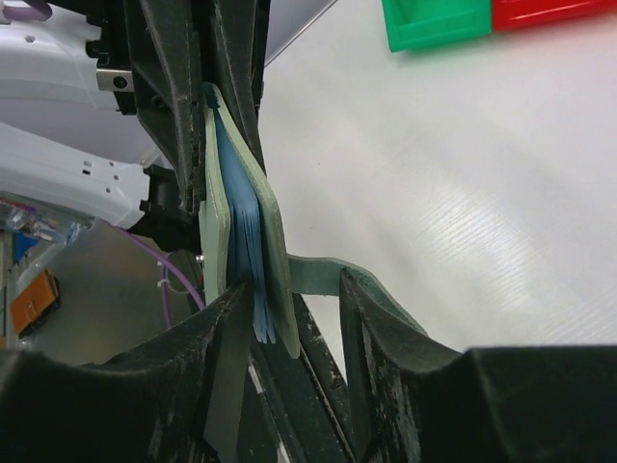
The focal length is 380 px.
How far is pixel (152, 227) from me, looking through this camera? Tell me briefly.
Looking through the camera, pixel (152, 227) is about 45.2 centimeters away.
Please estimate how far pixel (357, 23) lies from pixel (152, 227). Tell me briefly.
Pixel (152, 227) lies at a distance from pixel (357, 23) of about 42.1 centimeters.
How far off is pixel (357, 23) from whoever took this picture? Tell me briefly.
The camera sees pixel (357, 23) at a depth of 56.8 centimeters.
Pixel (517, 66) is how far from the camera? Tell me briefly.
Pixel (517, 66) has a depth from the camera of 42.2 centimeters.
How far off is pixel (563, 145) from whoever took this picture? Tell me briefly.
Pixel (563, 145) appears at a camera distance of 37.1 centimeters.
